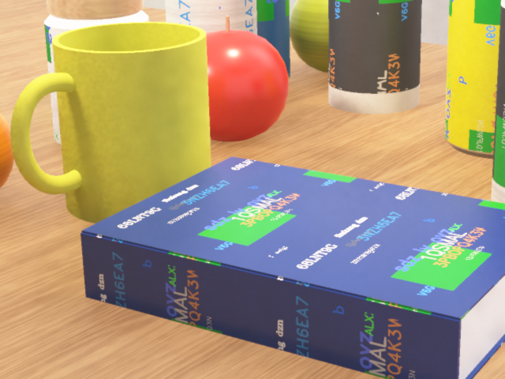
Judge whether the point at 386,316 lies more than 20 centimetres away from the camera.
yep
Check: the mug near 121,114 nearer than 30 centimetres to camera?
nope
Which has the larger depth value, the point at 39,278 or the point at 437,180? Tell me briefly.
The point at 437,180 is the more distant one.
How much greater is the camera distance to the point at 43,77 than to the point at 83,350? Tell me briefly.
The point at 43,77 is 10.8 centimetres farther back.
